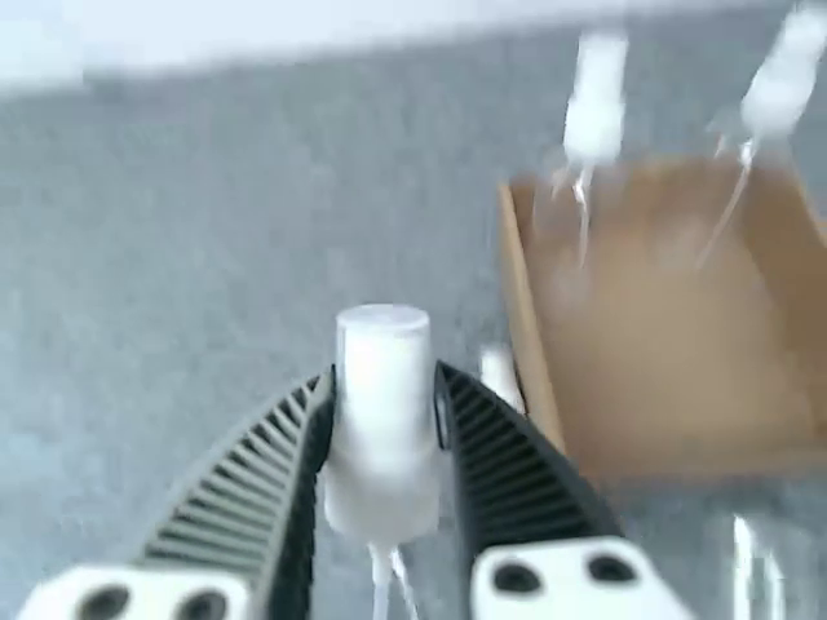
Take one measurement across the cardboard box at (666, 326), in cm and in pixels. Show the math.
Actual size ≈ 18.0 cm
Endpoints: (660, 161), (672, 474)
Size in the image = √((672 - 660)² + (474 - 161)²) = 313 px
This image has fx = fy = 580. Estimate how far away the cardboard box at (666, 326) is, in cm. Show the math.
Depth = focal length × actual size / size in the image = 580 × 18.0 / 313 = 33.4 cm
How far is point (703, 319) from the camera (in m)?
0.356
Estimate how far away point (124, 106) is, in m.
0.482
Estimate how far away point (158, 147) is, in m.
0.456
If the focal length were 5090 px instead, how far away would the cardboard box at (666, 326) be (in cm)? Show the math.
Depth = focal length × actual size / size in the image = 5090 × 18.0 / 313 = 292.7 cm
